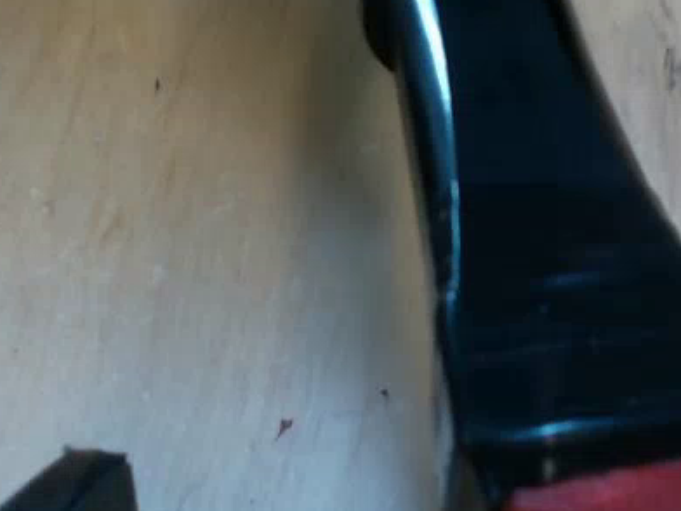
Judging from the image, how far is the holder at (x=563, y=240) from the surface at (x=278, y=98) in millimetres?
~193 millimetres
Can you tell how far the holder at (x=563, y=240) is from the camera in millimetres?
~92 millimetres
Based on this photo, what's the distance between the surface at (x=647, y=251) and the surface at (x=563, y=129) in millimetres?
~16 millimetres
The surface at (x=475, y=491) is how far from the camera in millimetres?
~85 millimetres
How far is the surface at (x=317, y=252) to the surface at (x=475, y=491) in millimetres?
~174 millimetres
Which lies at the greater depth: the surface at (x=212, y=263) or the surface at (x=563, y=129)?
the surface at (x=212, y=263)
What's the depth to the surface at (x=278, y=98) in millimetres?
~277 millimetres
